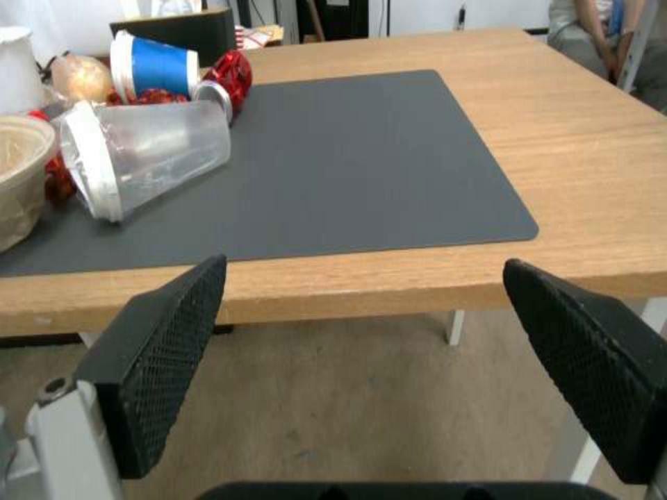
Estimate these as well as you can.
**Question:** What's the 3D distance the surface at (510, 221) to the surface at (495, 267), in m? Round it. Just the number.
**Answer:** 0.05

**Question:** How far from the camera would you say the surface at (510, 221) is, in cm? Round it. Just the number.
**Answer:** 28

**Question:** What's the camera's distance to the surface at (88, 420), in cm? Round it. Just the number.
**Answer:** 6

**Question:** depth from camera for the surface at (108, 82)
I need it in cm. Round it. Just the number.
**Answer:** 55

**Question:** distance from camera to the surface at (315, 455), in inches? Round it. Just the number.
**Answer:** 36

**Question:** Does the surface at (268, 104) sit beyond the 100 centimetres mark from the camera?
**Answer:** no

